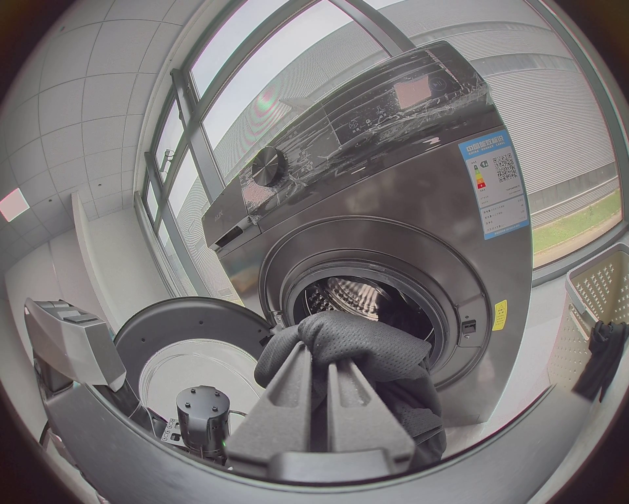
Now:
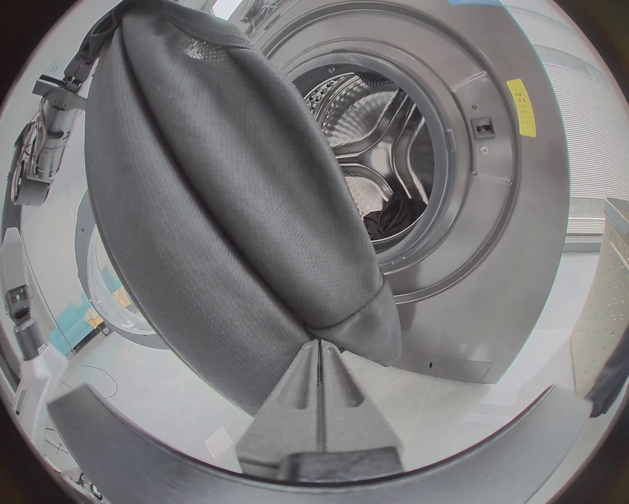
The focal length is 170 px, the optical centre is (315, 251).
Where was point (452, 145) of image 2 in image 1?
[448, 335]
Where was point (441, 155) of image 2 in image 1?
[440, 339]
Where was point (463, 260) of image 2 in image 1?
[450, 379]
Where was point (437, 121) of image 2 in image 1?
[441, 324]
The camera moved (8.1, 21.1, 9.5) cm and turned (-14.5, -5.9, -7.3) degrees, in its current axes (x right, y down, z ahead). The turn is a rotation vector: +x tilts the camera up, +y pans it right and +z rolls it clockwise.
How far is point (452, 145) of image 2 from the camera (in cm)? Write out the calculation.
In image 1: (448, 335)
Lens distortion: too large to triangulate
Depth ≈ 12.3 cm
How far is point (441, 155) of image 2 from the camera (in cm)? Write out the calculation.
In image 1: (440, 339)
Lens distortion: too large to triangulate
Depth ≈ 13.5 cm
